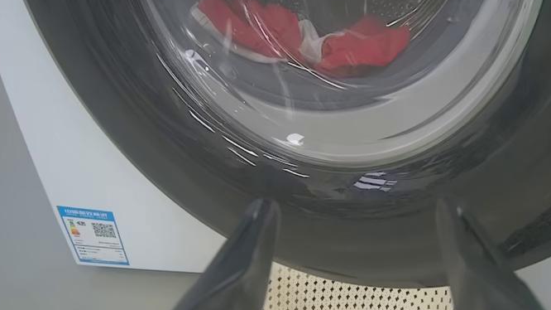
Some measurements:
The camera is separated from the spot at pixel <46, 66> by 41.9 centimetres.
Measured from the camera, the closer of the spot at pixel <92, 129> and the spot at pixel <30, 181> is the spot at pixel <92, 129>.
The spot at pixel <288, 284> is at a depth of 54.1 centimetres.
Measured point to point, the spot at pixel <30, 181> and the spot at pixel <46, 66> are 39.7 centimetres apart.
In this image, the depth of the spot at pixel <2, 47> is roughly 41.2 centimetres.
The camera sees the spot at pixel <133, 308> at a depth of 58.9 centimetres.
